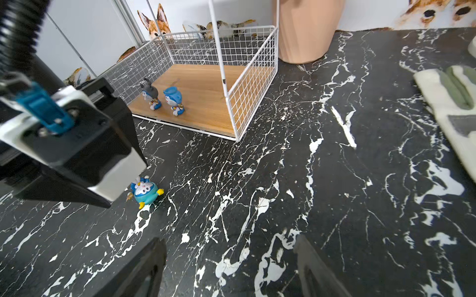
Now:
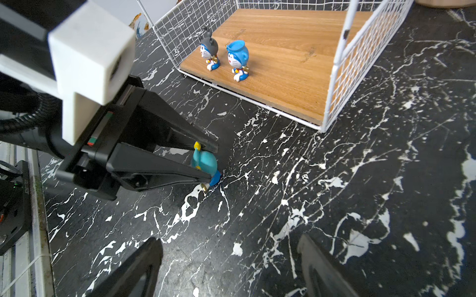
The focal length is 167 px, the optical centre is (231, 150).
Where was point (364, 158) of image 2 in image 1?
[263, 152]
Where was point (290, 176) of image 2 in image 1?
[220, 174]
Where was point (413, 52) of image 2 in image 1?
[283, 88]
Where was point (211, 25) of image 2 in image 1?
[151, 76]
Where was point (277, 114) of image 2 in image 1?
[208, 135]
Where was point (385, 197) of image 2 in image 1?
[275, 172]
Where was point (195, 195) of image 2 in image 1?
[147, 209]
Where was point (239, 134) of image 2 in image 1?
[181, 153]
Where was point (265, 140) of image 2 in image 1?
[201, 154]
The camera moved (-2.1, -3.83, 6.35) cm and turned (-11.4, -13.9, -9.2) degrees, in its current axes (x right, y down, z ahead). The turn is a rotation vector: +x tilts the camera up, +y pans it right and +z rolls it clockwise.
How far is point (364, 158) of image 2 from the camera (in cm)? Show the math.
Same point in image 1: (263, 152)
Lens distortion: small
With the camera's turn undone = (263, 152) rotated by (11.4, 13.9, 9.2) degrees = (311, 126)
Shift in x = 311 − 364 = -53 px
Pixels from centre = 311 − 231 = 80 px
Depth = (focal length × move right − pixels from centre × move ahead) ÷ shift = (167 × (-2.1) − 80 × 6.35) ÷ (-53) = (-350.7 − 508) ÷ (-53) = -858.7 ÷ (-53) = 16.2 cm
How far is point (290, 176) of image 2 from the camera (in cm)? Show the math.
Same point in image 1: (220, 174)
Lens distortion: small
With the camera's turn undone = (220, 174) rotated by (11.4, 13.9, 9.2) degrees = (260, 142)
Shift in y = 142 − 176 = -34 px
Pixels from centre = 142 − 150 = -8 px
Depth = (focal length × move down − pixels from centre × move ahead) ÷ shift = (167 × (-3.83) − (-8) × 6.35) ÷ (-34) = (-639.61 − (-50.8)) ÷ (-34) = -588.81 ÷ (-34) = 17.3 cm
